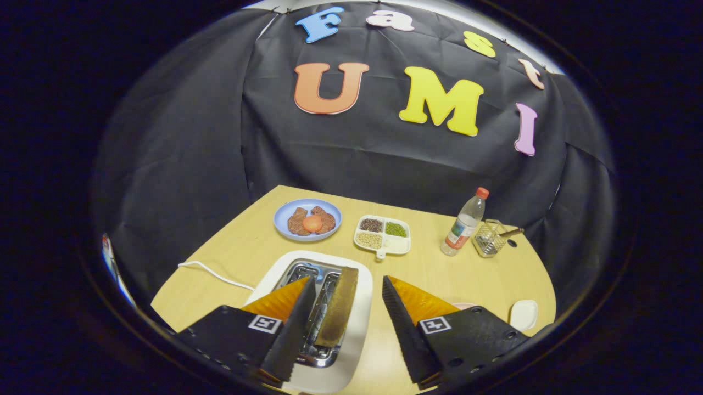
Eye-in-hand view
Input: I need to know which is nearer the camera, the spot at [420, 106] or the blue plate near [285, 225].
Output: the blue plate near [285, 225]
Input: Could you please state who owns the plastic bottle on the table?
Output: The owner of the bottle cannot be determined from the photo.
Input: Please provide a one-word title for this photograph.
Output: Tabletop
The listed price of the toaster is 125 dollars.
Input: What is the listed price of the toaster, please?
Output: The listed price of the toaster is 125 dollars.
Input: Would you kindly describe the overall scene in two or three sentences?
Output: A wide, circular view shows a pale wooden table in front of a black fabric backdrop decorated with large, colourful letters. Various items rest on the table, including food on a dish, a divided tray, a bottle and a kitchen appliance. Two dark gripper fingers with orange inner surfaces extend into the foreground.
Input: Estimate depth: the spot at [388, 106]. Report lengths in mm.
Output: about 606 millimetres
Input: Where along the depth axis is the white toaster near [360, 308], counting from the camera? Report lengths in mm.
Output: about 147 millimetres
